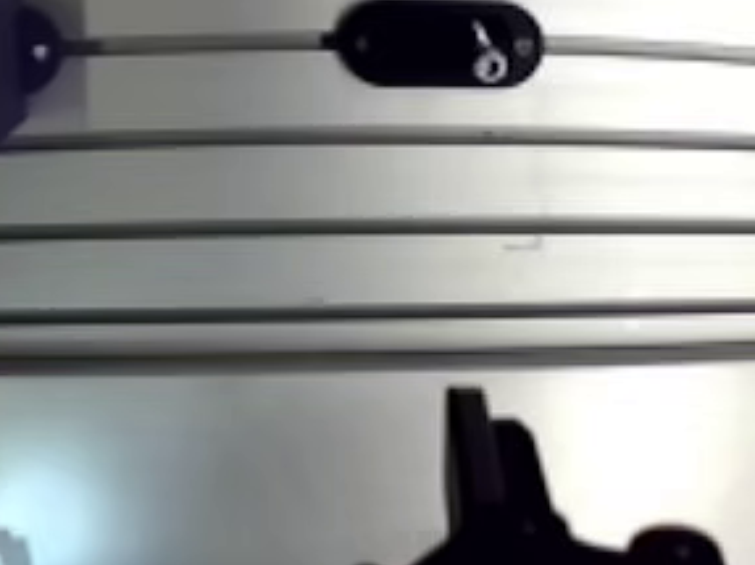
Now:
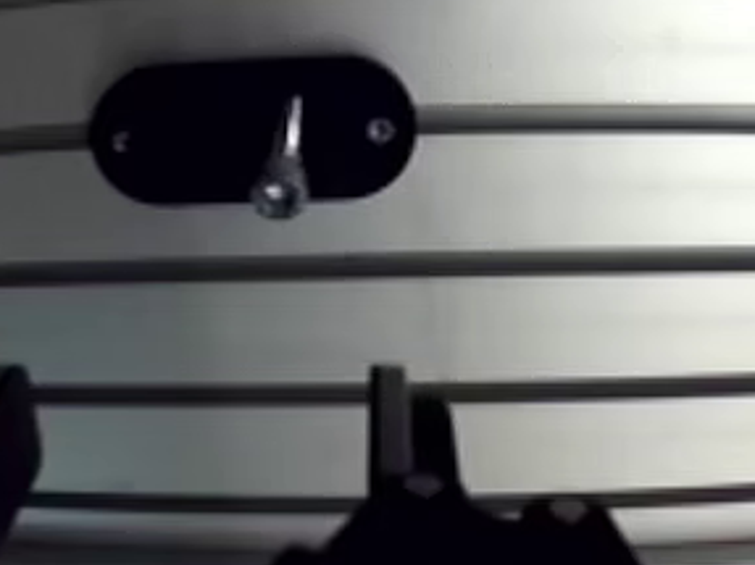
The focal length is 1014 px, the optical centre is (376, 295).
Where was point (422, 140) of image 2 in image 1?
[545, 56]
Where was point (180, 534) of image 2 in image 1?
[347, 340]
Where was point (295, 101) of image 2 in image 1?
[477, 24]
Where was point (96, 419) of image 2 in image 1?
[301, 246]
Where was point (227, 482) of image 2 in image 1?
[390, 294]
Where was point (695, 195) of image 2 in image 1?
[698, 100]
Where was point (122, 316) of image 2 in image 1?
[334, 168]
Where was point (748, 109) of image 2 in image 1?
[728, 49]
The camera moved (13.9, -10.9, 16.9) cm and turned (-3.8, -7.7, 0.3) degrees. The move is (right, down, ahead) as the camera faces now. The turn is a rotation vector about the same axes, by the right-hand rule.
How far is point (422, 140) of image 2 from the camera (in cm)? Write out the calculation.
In image 1: (545, 56)
Lens distortion: too large to triangulate
Depth: about 32.1 cm
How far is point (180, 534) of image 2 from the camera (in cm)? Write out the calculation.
In image 1: (347, 340)
Lens distortion: too large to triangulate
Depth: about 39.6 cm
